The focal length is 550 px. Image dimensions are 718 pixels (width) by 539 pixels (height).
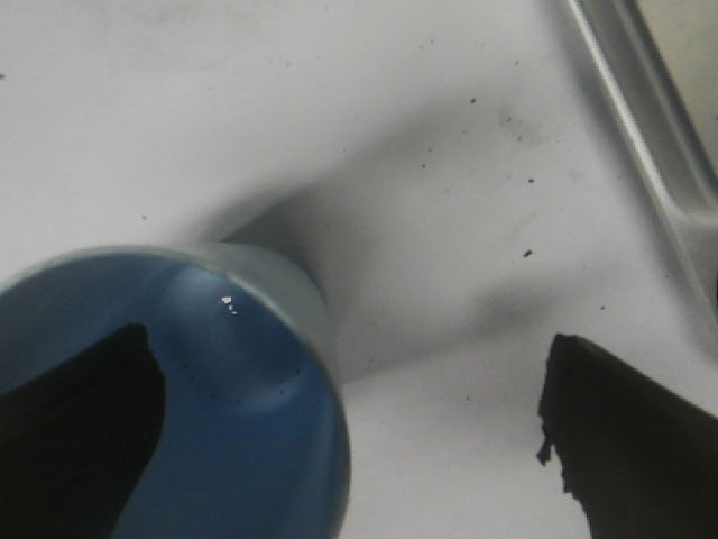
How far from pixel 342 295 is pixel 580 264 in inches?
2.95

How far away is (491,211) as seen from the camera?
0.17 meters

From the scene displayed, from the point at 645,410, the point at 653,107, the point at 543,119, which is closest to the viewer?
the point at 645,410

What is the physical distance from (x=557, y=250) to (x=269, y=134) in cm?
9.6

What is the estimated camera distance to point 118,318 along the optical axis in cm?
14.8

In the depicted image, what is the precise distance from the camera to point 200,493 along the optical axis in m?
0.14

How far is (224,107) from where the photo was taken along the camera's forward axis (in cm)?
17.0

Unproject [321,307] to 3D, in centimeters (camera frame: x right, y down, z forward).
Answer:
(-1.2, 1.9, 16.5)

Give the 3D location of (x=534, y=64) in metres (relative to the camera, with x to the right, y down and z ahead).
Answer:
(0.053, -0.054, 0.167)

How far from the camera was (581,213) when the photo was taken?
170mm

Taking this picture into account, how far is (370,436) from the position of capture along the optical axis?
0.591ft

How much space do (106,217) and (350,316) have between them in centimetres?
8.3

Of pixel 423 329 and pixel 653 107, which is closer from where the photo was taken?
pixel 653 107

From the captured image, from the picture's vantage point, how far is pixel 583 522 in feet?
0.59

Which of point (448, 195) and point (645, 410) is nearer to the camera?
point (645, 410)

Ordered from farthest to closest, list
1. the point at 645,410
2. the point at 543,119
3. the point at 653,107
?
the point at 543,119, the point at 653,107, the point at 645,410

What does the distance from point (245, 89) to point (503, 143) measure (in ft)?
0.27

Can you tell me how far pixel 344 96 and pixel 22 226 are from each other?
11.0 centimetres

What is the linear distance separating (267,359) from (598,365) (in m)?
0.11

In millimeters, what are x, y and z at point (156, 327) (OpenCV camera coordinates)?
(-61, 25, 165)

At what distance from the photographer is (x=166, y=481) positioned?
137mm

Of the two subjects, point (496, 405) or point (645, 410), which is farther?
point (496, 405)

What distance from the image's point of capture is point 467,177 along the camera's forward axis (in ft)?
0.56
